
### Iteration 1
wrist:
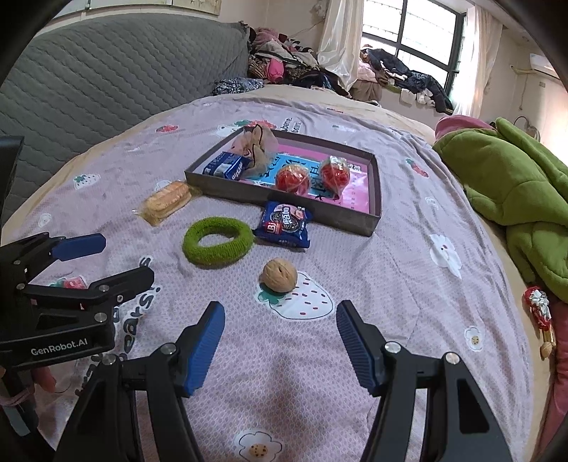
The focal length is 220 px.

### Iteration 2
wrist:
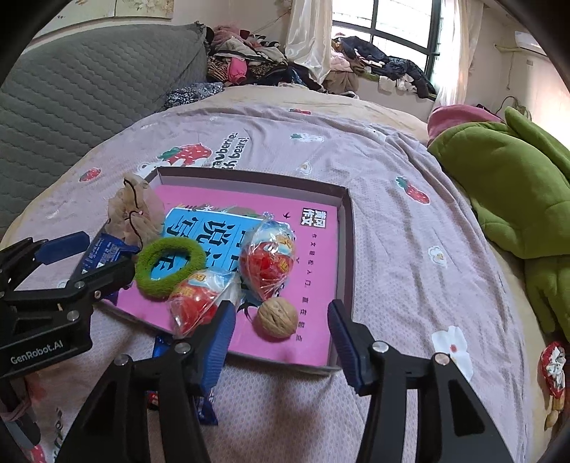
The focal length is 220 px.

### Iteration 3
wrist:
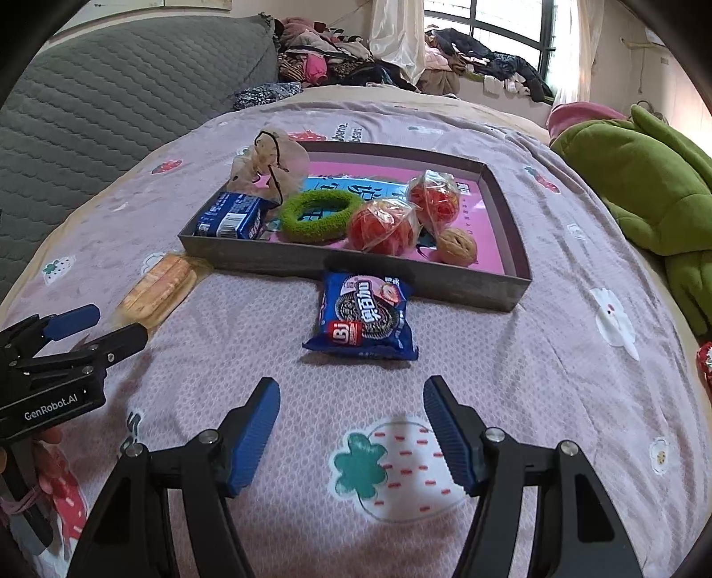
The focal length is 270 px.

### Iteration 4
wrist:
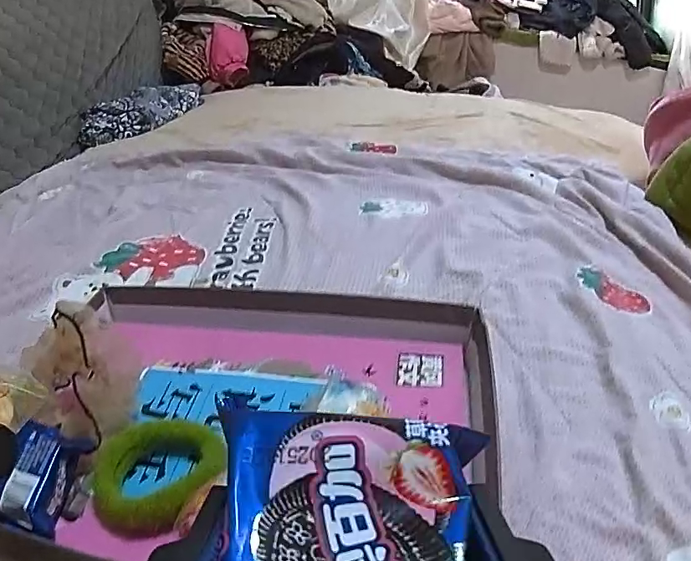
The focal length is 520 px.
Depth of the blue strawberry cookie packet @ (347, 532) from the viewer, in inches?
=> around 3.6 inches
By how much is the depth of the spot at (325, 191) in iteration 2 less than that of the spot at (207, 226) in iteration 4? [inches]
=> 10.5 inches
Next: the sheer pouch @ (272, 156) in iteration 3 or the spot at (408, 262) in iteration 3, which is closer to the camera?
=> the spot at (408, 262) in iteration 3
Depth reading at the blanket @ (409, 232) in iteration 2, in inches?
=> around 10.7 inches
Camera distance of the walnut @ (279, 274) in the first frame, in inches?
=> around 7.9 inches
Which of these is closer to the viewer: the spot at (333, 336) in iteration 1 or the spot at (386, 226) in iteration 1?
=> the spot at (333, 336) in iteration 1
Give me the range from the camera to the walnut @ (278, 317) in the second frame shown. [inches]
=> around 6.3 inches
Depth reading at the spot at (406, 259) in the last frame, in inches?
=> around 18.9 inches
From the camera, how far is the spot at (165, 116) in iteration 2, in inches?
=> around 23.5 inches
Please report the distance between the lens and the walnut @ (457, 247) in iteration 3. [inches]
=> around 7.7 inches
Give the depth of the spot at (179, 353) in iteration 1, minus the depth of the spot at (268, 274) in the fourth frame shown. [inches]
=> -15.4 inches
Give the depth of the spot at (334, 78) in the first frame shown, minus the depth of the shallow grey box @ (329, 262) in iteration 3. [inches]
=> 55.8 inches
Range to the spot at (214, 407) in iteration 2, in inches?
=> around 5.3 inches
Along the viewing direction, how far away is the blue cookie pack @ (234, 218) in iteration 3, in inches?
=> around 8.5 inches
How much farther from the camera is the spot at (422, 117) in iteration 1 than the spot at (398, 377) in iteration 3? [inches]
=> 68.8 inches
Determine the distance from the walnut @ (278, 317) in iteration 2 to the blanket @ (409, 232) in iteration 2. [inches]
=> around 8.9 inches
